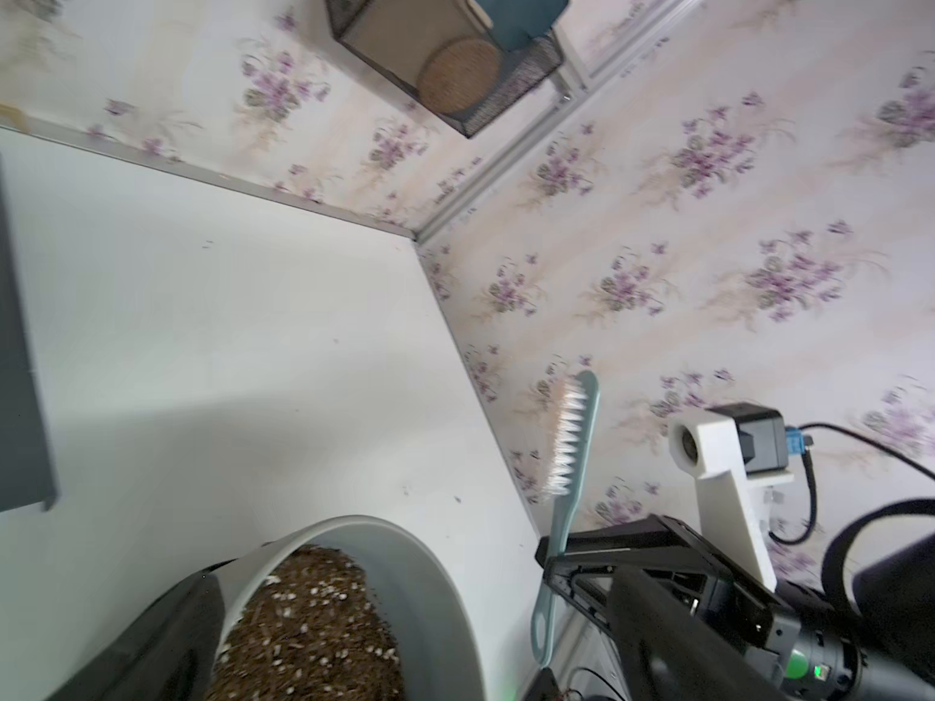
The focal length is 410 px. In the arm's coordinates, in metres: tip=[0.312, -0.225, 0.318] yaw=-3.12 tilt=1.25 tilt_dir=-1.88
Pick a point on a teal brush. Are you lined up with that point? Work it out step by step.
Teal brush: pixel (567, 434)
Spot straight below the gripper: (92, 653)
Offset right in the image ~ 0.136 m
Offset up in the image ~ 0.092 m
Image right, in the arm's axes = (cos(yaw), sin(yaw)) = (cos(-3.12), sin(-3.12)) = (-1.000, -0.022)
Image up, in the arm's axes = (-sin(yaw), cos(yaw)) = (0.022, -1.000)
Move = offset right * image right + offset up * image up = 0.136 * (-1.000, -0.022) + 0.092 * (0.022, -1.000) = (-0.134, -0.095) m
Target = tip + move = (0.312, -0.225) + (-0.134, -0.095) = (0.178, -0.320) m
Distance to move = sqrt((-0.134)**2 + (-0.095)**2) = 0.164 m
Lined up (within 0.02 m)? 0.164 >= 0.02, so no
